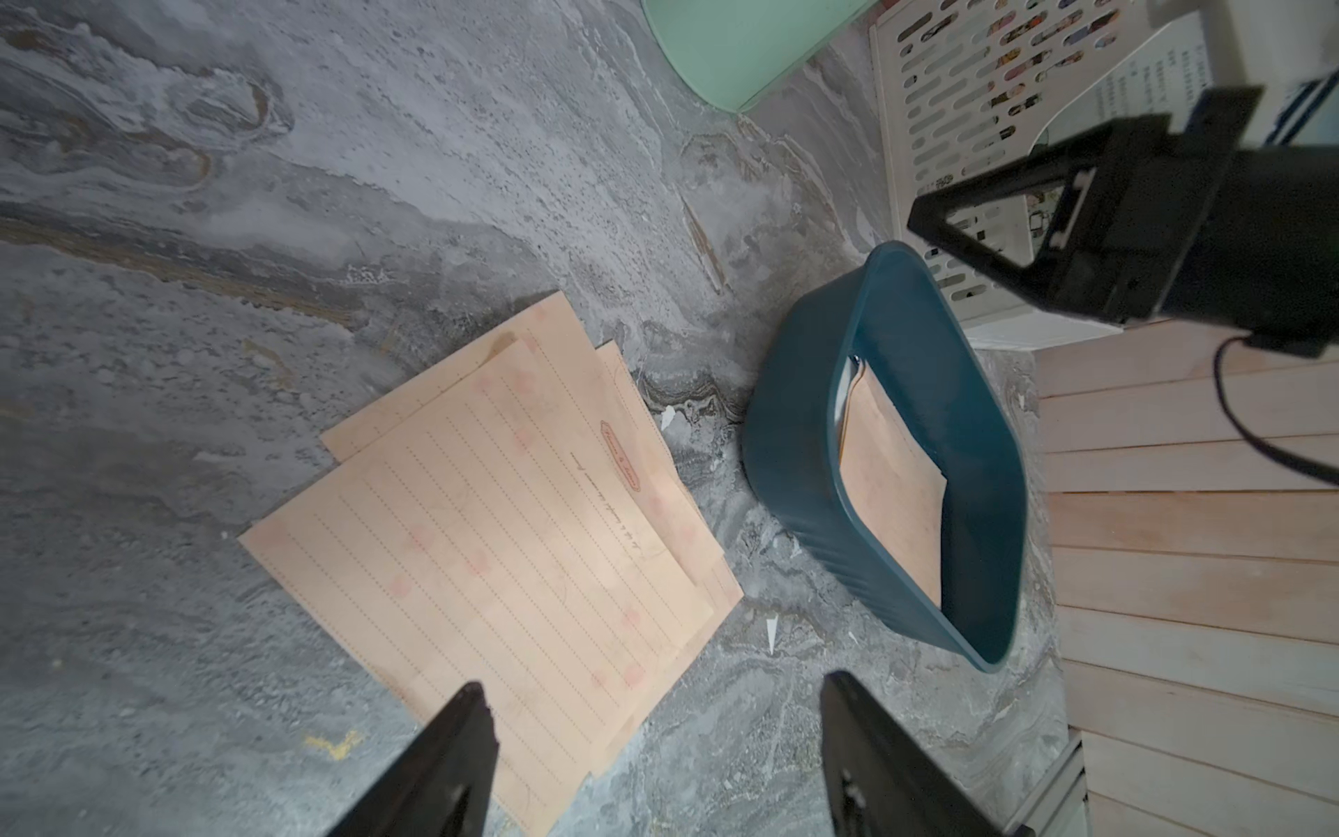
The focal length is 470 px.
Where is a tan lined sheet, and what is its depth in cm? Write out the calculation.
Pixel: (471, 553)
Edge pixels: (383, 438), (606, 741)
Span in pixels = sqrt((606 - 383)^2 + (741 - 438)^2) = 376 px
Real span: about 14.1 cm
Depth = focal length * real span / span in pixels = 470 * 14.1 / 376 = 17.6 cm
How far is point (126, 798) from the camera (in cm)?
11.7
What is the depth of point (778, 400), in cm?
23.7
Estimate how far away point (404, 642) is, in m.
0.155
